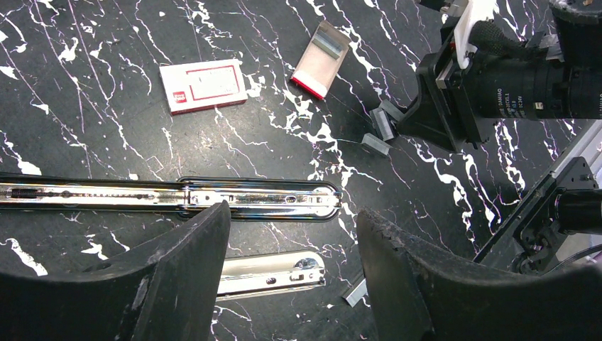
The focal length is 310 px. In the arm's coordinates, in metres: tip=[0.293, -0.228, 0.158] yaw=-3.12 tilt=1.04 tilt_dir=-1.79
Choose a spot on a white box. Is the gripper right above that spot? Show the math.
White box: at (204, 85)
Where the gripper would land: (233, 208)
Gap right in the picture ≈ -0.031 m
Gap up in the picture ≈ 0.107 m
Picture right, in the arm's axes = (cos(yaw), sin(yaw)) = (cos(-3.12), sin(-3.12)) = (-1.000, -0.022)
Picture up, in the arm's axes = (-sin(yaw), cos(yaw)) = (0.022, -1.000)
Move = gap right × picture right + gap up × picture up = -0.031 × (-1.000, -0.022) + 0.107 × (0.022, -1.000) = (0.033, -0.106) m
Target = tip + move = (0.293, -0.228) + (0.033, -0.106) = (0.326, -0.334) m
Length of the move = √(0.033² + (-0.106)²) = 0.111 m
Lined up (within 0.02 m)? 0.111 ≥ 0.02, so no
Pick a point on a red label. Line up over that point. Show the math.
Red label: at (178, 95)
Where the gripper would land: (233, 208)
Gap right in the picture ≈ -0.051 m
Gap up in the picture ≈ 0.095 m
Picture right, in the arm's axes = (cos(yaw), sin(yaw)) = (cos(-3.12), sin(-3.12)) = (-1.000, -0.022)
Picture up, in the arm's axes = (-sin(yaw), cos(yaw)) = (0.022, -1.000)
Move = gap right × picture right + gap up × picture up = -0.051 × (-1.000, -0.022) + 0.095 × (0.022, -1.000) = (0.053, -0.094) m
Target = tip + move = (0.293, -0.228) + (0.053, -0.094) = (0.346, -0.322) m
Length of the move = √(0.053² + (-0.094)²) = 0.108 m
Lined up before the move (within 0.02 m)? 0.108 ≥ 0.02, so no
